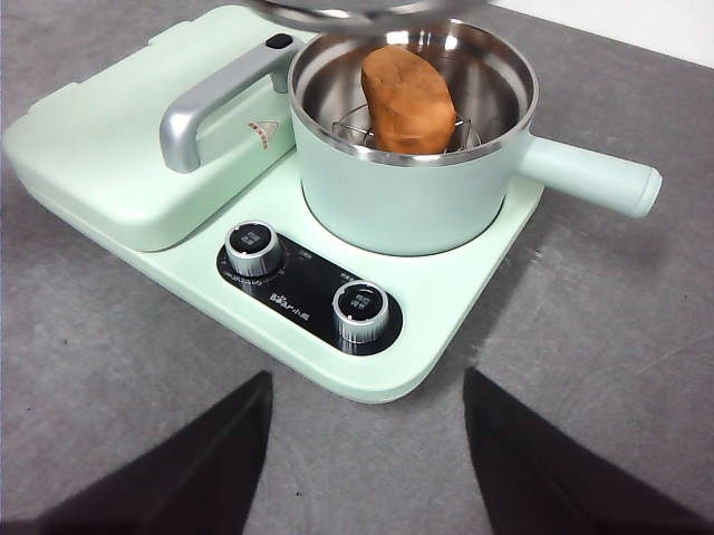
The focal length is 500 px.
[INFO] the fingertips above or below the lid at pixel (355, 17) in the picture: below
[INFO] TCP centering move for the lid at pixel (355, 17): left: 0.006 m and up: 0.098 m
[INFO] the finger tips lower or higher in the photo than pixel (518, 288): lower
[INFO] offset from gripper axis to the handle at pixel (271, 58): left: 0.067 m and up: 0.080 m
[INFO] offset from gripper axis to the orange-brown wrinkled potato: right: 0.029 m and up: 0.048 m
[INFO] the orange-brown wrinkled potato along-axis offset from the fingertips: 0.224 m
